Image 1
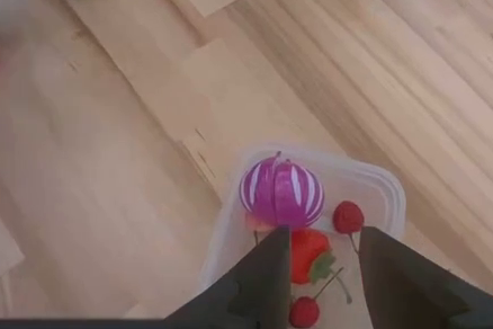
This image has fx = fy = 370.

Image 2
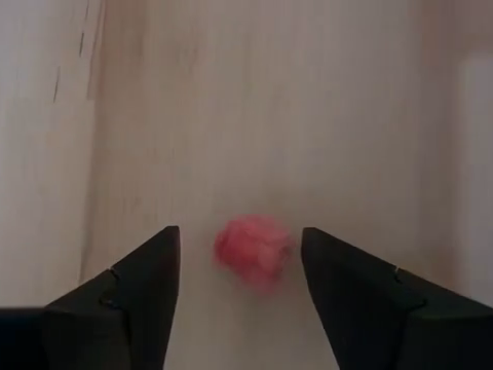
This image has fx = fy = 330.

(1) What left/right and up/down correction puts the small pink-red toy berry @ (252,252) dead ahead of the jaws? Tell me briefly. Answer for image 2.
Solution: Just 0.5 cm to the right and 0.8 cm down.
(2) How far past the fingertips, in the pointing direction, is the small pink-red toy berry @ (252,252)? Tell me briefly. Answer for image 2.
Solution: 1.0 cm or so.
